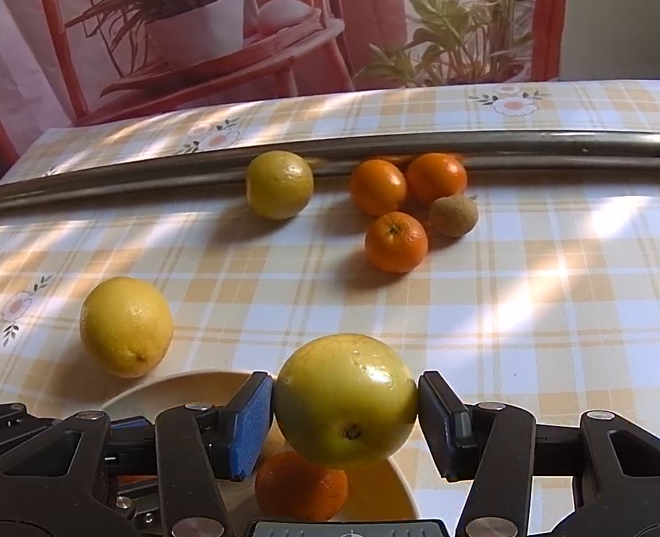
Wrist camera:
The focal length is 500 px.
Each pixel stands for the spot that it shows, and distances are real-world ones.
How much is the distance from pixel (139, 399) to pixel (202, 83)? That's roughly 56.8 centimeters.
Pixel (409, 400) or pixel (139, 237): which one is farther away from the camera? Pixel (139, 237) is the more distant one.
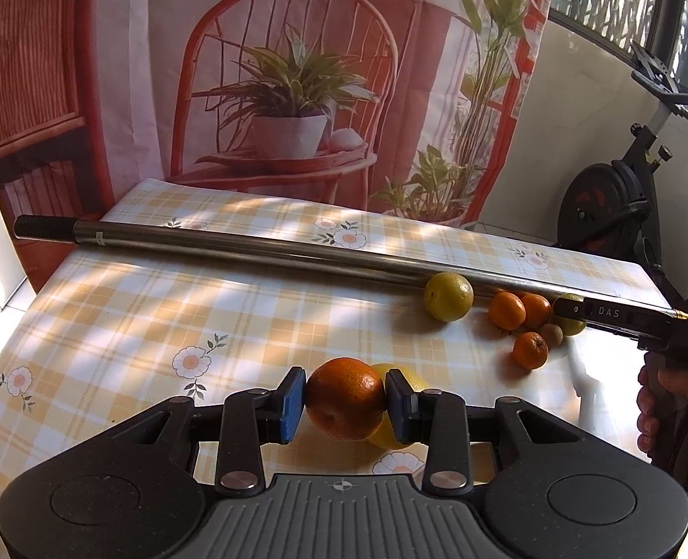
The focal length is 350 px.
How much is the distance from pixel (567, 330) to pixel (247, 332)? That's roughly 32.9 centimeters.
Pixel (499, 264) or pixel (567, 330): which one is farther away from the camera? Pixel (499, 264) is the more distant one.
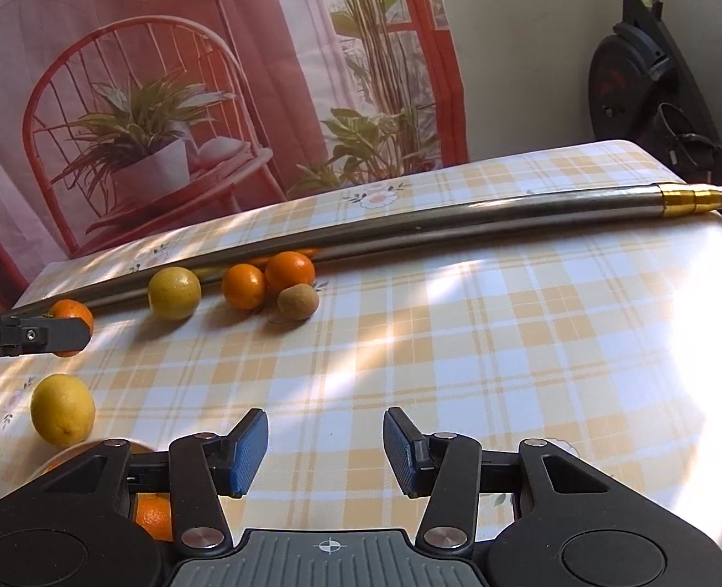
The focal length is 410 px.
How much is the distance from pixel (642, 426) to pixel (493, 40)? That's roughly 128.5 centimeters.
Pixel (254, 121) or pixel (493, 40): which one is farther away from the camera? Pixel (493, 40) is the more distant one.
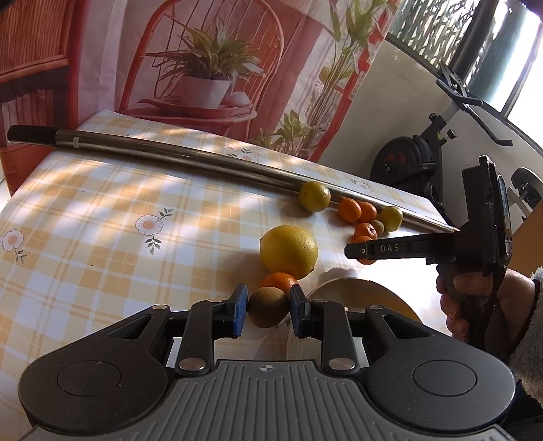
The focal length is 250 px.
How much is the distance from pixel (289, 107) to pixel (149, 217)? That's roughly 72.4 centimeters.
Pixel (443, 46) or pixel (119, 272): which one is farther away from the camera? Pixel (443, 46) is the more distant one.
